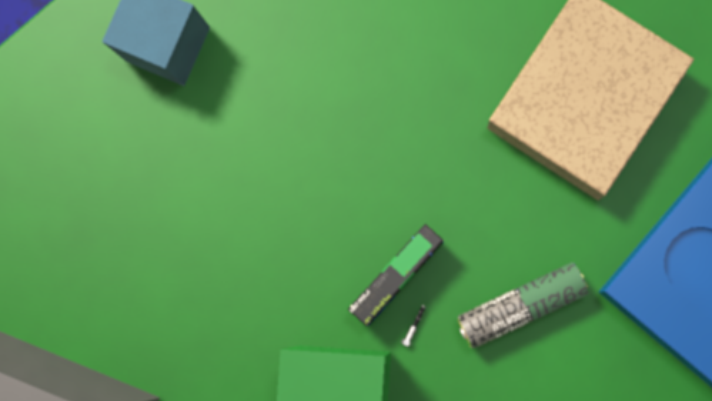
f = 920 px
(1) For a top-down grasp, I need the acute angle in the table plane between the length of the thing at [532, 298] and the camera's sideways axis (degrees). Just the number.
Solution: 25
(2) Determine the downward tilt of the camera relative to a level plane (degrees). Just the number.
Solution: 81
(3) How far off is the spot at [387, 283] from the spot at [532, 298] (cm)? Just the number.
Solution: 7.3
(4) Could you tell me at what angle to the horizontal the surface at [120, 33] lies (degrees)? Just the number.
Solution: 0
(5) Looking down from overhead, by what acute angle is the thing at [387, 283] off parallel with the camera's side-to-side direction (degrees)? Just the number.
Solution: 48
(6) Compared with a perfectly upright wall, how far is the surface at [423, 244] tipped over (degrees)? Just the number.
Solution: 90
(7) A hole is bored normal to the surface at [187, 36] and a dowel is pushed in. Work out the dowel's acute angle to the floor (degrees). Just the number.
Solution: 1
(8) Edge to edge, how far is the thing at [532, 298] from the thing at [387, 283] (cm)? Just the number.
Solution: 3.1
